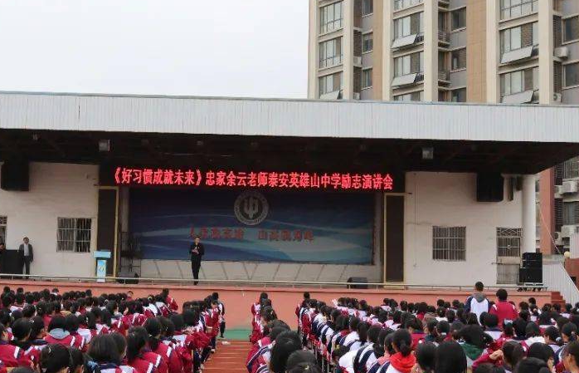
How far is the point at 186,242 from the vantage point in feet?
73.6

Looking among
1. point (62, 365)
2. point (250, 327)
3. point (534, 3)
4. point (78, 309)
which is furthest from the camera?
point (534, 3)

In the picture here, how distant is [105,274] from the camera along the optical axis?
2070 cm

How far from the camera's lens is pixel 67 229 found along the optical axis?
843 inches

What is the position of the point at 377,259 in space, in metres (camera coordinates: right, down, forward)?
(2.49, 2.06, 22.78)

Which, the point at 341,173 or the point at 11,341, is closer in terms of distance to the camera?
the point at 11,341

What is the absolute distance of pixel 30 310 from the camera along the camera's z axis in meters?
9.20

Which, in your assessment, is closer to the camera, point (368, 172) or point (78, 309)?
point (78, 309)

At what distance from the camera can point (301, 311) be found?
15143mm

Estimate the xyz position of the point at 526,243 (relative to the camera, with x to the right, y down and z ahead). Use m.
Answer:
(6.44, 1.56, 22.16)

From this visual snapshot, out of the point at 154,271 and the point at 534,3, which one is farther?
the point at 534,3

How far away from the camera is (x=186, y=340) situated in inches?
382

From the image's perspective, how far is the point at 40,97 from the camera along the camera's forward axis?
1824 centimetres

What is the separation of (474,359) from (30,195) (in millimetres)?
16485

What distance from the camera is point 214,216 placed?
2256cm

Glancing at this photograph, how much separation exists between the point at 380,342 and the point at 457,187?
15.4m

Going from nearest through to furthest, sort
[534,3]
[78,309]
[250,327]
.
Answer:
1. [78,309]
2. [250,327]
3. [534,3]

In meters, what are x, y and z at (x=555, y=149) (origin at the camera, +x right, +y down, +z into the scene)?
(6.55, -0.90, 20.08)

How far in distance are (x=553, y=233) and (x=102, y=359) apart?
120 feet

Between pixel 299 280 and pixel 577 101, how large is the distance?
21.5 metres

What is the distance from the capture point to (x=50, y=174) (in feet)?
70.9

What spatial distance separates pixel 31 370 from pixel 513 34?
129ft

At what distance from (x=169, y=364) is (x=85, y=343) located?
0.90m
